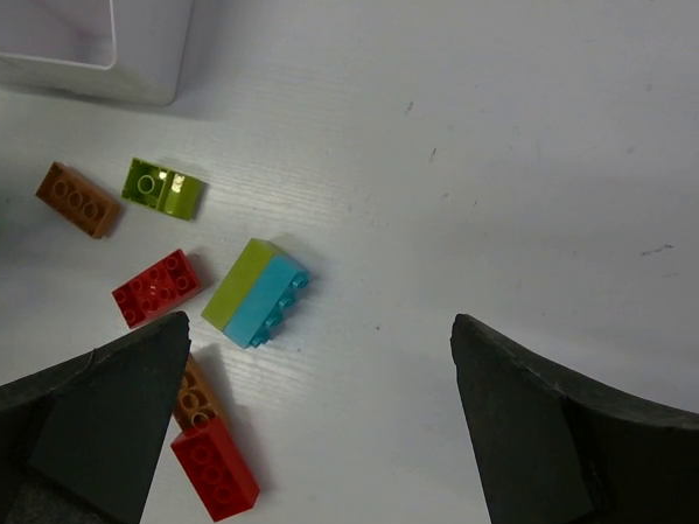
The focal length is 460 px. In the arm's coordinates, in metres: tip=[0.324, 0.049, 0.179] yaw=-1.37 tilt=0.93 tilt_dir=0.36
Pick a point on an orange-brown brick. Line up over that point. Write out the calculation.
Orange-brown brick: pixel (83, 204)
Where the gripper would land: (380, 302)
Error right in the picture ≈ -0.227 m
Error up in the picture ≈ 0.074 m
Picture right, in the arm's axes = (cos(yaw), sin(yaw)) = (cos(-1.37), sin(-1.37)) = (0.199, -0.980)
Picture up, in the arm's axes = (-sin(yaw), cos(yaw)) = (0.980, 0.199)
Move = error right · picture right + error up · picture up = -0.227 · (0.199, -0.980) + 0.074 · (0.980, 0.199) = (0.027, 0.237) m
New position = tip + move = (0.324, 0.049) + (0.027, 0.237) = (0.351, 0.286) m
Distance to move = √(0.027² + 0.237²) = 0.239 m
Lined up before moving (within 0.02 m)? 0.239 ≥ 0.02, so no
